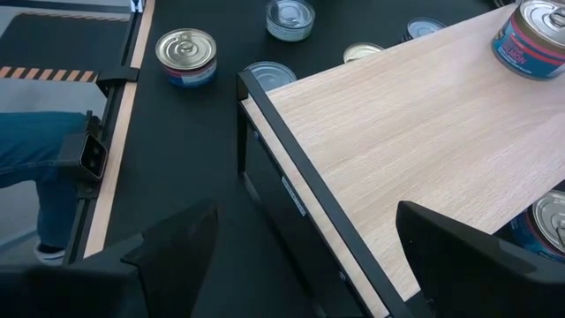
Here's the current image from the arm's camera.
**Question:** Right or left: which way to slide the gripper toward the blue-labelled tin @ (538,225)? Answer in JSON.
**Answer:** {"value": "right"}

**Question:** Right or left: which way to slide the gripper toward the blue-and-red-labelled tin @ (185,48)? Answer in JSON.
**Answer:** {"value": "left"}

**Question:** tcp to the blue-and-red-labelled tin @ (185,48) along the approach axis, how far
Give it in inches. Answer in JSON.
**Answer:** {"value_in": 14.0}

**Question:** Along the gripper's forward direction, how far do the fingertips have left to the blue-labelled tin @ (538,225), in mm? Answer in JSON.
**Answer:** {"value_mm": 199}

